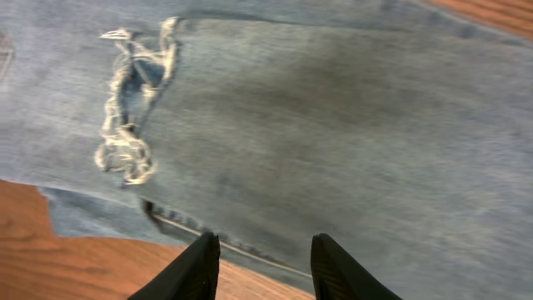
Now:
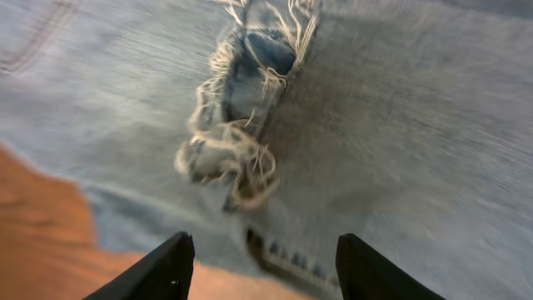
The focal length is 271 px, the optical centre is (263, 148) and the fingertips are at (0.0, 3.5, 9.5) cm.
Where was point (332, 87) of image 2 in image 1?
[191, 92]
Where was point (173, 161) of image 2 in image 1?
[94, 159]
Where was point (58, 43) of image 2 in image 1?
[8, 82]
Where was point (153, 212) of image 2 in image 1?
[95, 202]
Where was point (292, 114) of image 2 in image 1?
[162, 115]
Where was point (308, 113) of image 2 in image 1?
[173, 113]
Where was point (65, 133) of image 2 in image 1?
[18, 149]
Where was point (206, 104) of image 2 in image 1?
[114, 115]
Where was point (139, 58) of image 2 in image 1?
[66, 87]
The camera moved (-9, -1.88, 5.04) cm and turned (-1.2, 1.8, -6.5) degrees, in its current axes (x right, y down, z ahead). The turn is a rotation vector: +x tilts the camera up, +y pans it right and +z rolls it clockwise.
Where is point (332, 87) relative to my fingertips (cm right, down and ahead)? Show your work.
In image 1: (191, 92)
Lens distortion: small
Corrected for the turn = (191, 92) rotated by (1.2, -1.8, 6.5) degrees = (189, 77)
Parallax in x = 189 − 332 = -143 px
Pixels from centre = 189 − 263 = -74 px
Depth = (focal length × move right − pixels from centre × move ahead) ÷ parallax = (271 × (-9) − (-74) × 5.04) ÷ (-143) = (-2439 − (-372.96)) ÷ (-143) = -2066.04 ÷ (-143) = 14.4 cm
Right of the camera = (x − centre x) × depth ÷ focal length = (332 − 263) × 14.4 ÷ 271 = 3.7 cm
Down from the camera = (y − centre y) × depth ÷ focal length = (87 − 148) × 14.4 ÷ 271 = -3.2 cm
From the fingertips = (right, down, depth) − fingertips = (3.7, -3.2, 14.4) − (0.0, 3.5, 9.5) = (3.7, -6.7, 4.9) cm
Is that point where the fingertips would close? no
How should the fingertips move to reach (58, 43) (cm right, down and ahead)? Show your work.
In image 1: (8, 82)
Lens distortion: small
Corrected for the turn = (8, 82) rotated by (1.2, -1.8, 6.5) degrees = (0, 44)
Parallax in x = 0 − 58 = -58 px
Pixels from centre = 0 − 263 = -263 px
Depth = (focal length × move right − pixels from centre × move ahead) ÷ parallax = (271 × (-9) − (-263) × 5.04) ÷ (-58) = (-2439 − (-1325.52)) ÷ (-58) = -1113.48 ÷ (-58) = 19.2 cm
Right of the camera ≈ -14.8 cm
Down from the camera ≈ -7.5 cm
From the fingertips = (right, down, depth) − fingertips = (-14.8, -7.5, 19.2) − (0.0, 3.5, 9.5) = (-14.8, -11.0, 9.7) cm
Is that point where the fingertips would close? no
